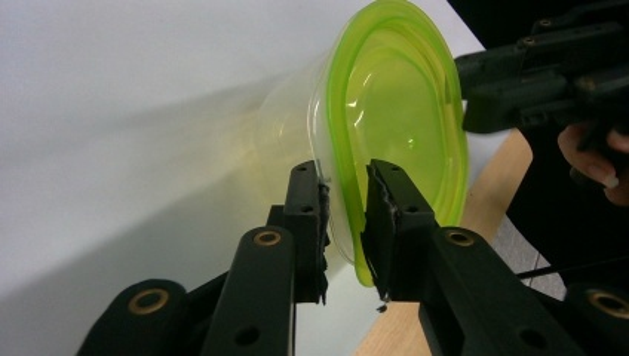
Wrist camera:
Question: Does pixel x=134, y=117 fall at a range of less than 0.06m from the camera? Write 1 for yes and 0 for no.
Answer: 0

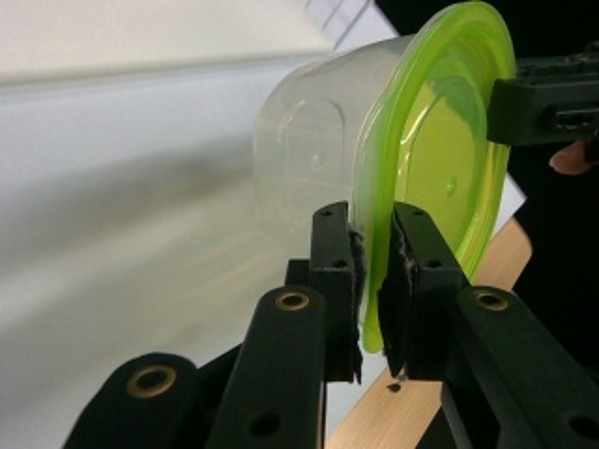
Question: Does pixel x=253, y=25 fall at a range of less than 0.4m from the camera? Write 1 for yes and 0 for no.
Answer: 1

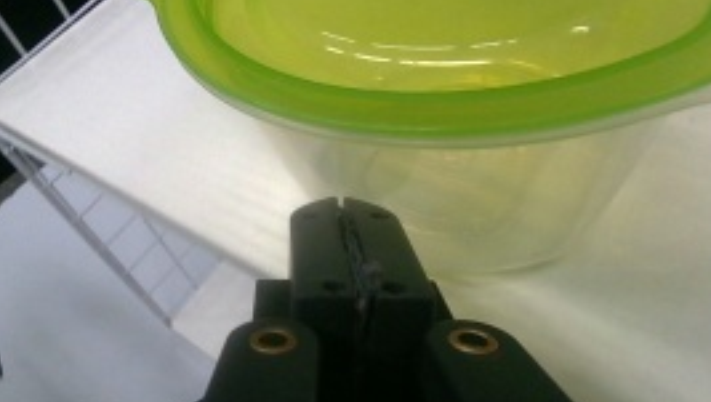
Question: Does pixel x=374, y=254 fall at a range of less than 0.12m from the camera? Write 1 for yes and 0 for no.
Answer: 1

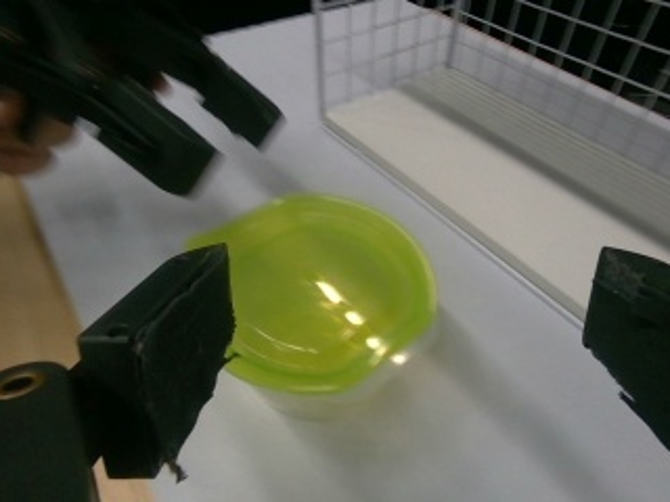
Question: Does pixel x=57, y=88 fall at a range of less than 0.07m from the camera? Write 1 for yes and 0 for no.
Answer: 0

